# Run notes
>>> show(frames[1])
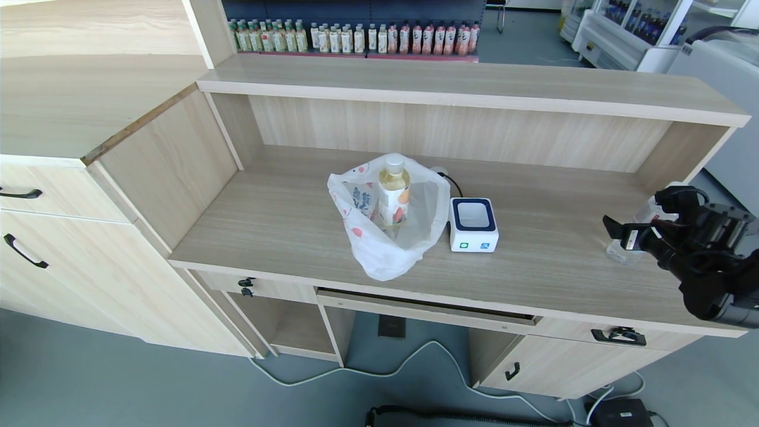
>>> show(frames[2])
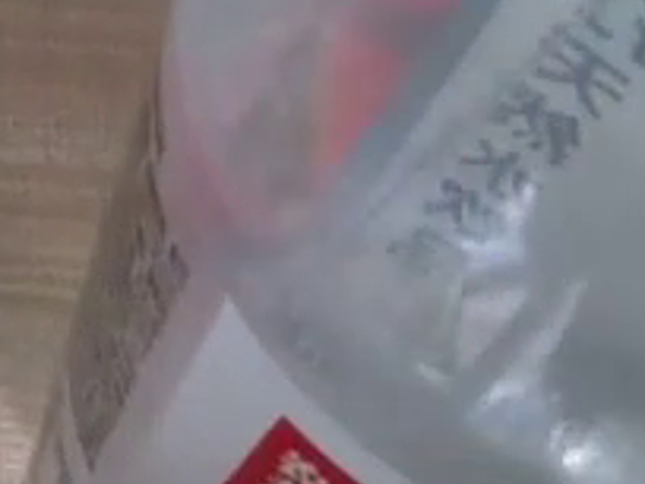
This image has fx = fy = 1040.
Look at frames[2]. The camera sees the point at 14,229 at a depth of 23 centimeters.
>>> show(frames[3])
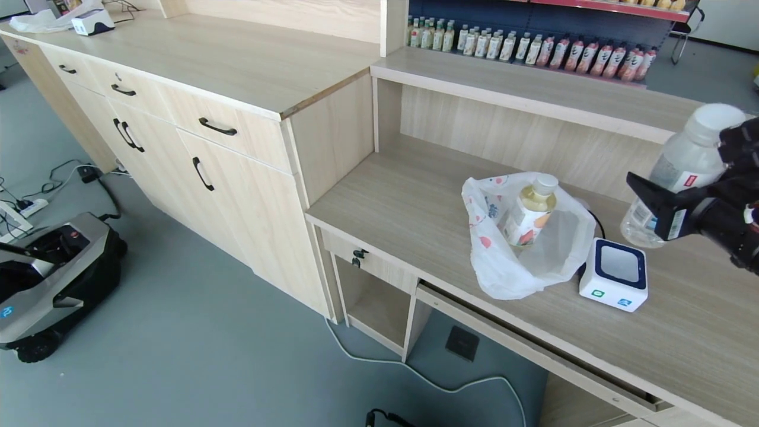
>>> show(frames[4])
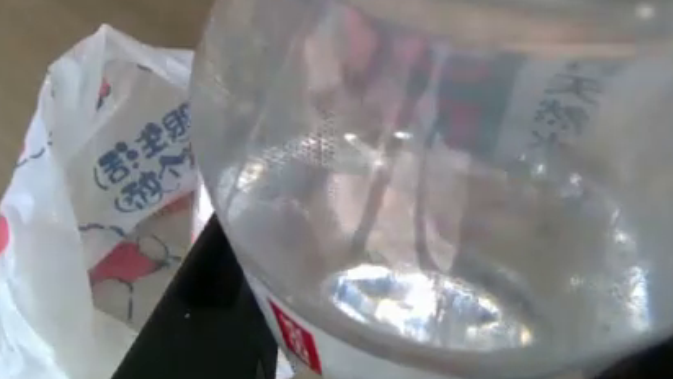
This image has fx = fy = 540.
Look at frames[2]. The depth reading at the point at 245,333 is 6 centimeters.
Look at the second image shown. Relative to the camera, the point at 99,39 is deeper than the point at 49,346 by 6 centimeters.
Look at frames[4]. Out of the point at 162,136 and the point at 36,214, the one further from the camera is the point at 162,136.
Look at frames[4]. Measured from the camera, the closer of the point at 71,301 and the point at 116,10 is the point at 71,301.
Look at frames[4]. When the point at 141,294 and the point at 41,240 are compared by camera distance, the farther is the point at 141,294.
